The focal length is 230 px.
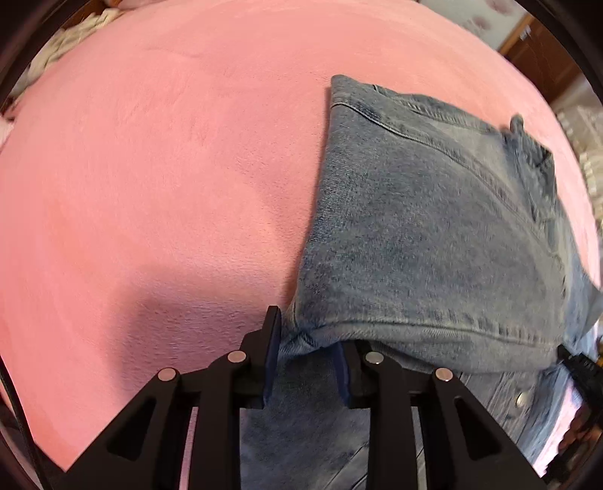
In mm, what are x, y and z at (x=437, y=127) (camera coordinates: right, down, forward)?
(123, -113, 157)

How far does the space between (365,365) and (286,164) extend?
111 mm

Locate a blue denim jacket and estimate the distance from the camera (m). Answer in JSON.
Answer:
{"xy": [426, 225], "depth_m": 0.125}

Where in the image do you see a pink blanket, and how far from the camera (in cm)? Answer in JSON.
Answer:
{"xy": [150, 169], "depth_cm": 11.6}

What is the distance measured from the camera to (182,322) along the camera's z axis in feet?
0.339

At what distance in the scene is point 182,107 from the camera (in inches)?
5.04

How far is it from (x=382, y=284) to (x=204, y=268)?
0.091m

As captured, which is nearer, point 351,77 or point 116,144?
point 116,144

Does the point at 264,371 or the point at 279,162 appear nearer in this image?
the point at 264,371

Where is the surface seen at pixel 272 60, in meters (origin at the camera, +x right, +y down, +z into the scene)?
(-0.024, -0.170, 0.149)

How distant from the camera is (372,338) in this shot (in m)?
0.102

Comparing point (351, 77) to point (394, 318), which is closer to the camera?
point (394, 318)

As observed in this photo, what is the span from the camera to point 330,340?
98 mm

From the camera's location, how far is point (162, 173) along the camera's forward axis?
0.382ft

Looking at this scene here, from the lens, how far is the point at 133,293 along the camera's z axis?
4.00 inches

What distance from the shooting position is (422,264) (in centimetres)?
12.0

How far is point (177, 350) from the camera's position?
0.100m

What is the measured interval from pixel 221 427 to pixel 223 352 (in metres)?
0.060

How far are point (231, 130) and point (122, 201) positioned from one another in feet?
0.268
